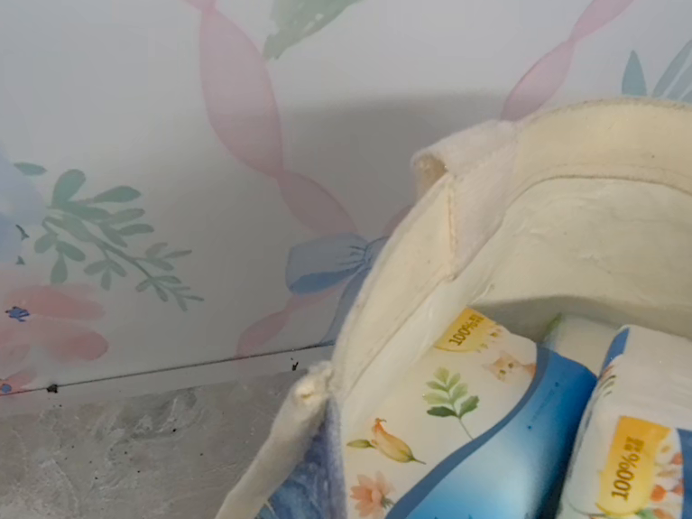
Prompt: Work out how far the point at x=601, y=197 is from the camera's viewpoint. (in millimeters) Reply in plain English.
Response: The z-distance from the camera to the point at x=601, y=197 is 259 mm.

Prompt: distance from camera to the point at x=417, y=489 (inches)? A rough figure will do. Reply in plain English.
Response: The depth of the point at x=417, y=489 is 7 in.

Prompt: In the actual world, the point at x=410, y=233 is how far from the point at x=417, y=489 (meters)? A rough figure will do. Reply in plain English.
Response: distance from the point at x=410, y=233 to the point at x=417, y=489 is roughly 0.07 m

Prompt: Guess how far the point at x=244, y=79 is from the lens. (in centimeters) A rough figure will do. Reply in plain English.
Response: From the lens, the point at x=244, y=79 is about 32 cm away.

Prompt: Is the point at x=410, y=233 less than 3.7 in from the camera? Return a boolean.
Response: False

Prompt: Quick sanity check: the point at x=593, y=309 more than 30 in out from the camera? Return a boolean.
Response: False

